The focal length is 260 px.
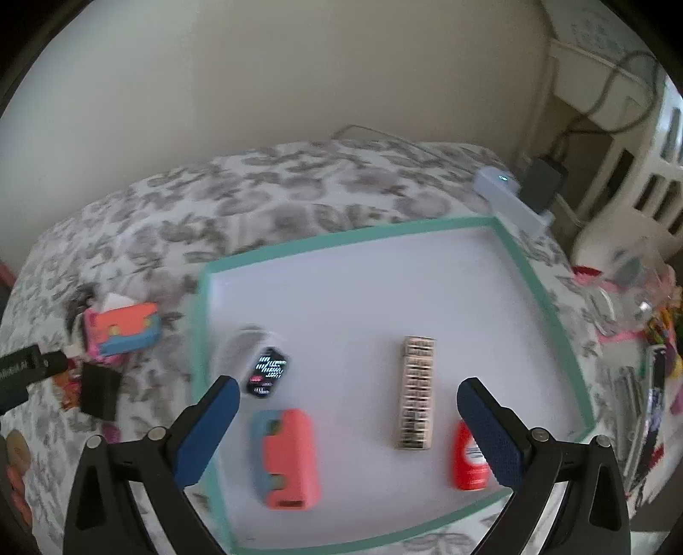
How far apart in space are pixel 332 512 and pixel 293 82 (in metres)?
0.523

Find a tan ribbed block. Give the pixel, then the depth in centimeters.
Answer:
[415, 393], 16.3 centimeters

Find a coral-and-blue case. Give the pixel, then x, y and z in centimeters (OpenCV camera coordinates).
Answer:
(288, 459), at (-3.6, 9.8, 13.9)

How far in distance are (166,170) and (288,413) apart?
1.693 ft

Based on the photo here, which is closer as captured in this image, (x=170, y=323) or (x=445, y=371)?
(x=445, y=371)

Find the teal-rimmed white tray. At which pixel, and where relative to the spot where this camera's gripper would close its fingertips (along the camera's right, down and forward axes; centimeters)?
(526,306), offset (17.4, -3.1, 8.2)

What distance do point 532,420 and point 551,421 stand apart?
0.024 metres

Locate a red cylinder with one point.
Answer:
[468, 461]

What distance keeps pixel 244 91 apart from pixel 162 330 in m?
0.381

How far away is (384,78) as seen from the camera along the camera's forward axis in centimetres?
30.5

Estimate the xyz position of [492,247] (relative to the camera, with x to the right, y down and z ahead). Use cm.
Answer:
(15.5, -5.7, 24.5)

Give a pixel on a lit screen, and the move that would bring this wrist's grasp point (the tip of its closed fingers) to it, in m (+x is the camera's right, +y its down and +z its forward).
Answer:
(268, 372), offset (-0.054, 0.012, 0.038)

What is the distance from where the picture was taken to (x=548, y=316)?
7.32 inches

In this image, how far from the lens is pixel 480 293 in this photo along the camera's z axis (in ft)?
0.721

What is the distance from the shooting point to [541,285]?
191 millimetres

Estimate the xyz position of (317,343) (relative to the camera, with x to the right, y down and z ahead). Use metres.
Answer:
(-0.022, 0.032, 0.199)

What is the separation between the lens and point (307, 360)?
0.193 meters

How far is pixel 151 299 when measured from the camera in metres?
0.225

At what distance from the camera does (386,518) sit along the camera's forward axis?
133 mm

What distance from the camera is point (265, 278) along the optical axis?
229mm

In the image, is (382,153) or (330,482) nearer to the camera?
(330,482)
